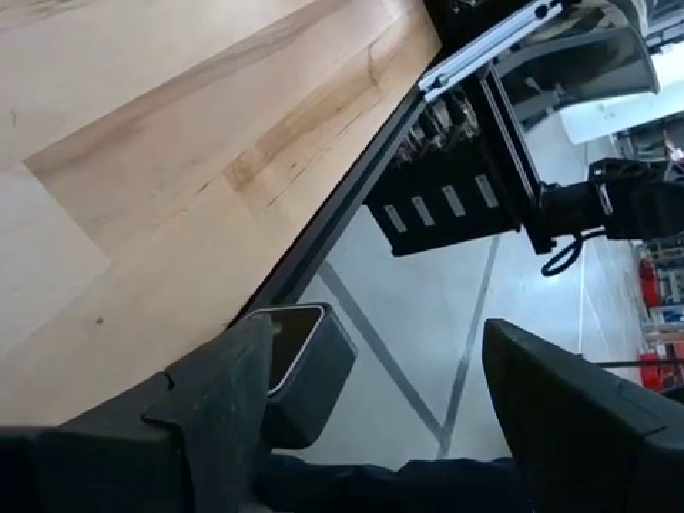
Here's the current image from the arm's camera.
Please tell me the depth of the point at 207,137 as seen from the camera. Answer in a sentence. Measured from the camera, the point at 207,137 is 21.2 cm away.
Find the depth of the point at 261,171. Answer in a sentence. The camera is separated from the point at 261,171 by 23.5 cm.
Need the closer of the point at 589,221 and the point at 654,301 to the camera. Answer in a sentence. In the depth comparison of the point at 589,221 and the point at 654,301, the closer one is the point at 589,221.
How far do you reckon the point at 235,315 is from the point at 654,301? Answer in a sentence. The Euclidean distance from the point at 235,315 to the point at 654,301 measures 585.1 cm.
Who's closer to the camera, the point at 235,315 or the point at 394,413? Answer in a sentence. The point at 235,315 and the point at 394,413 differ in depth, and the closer of them is the point at 235,315.
Find the distance between the point at 443,439 and the camera. Answer in a sentence. The distance between the lens and the point at 443,439 is 196.0 cm.
Please give distance of the point at 261,171 from the point at 207,137. Answer in a sentence. The estimated distance from the point at 207,137 to the point at 261,171 is 3.3 cm.
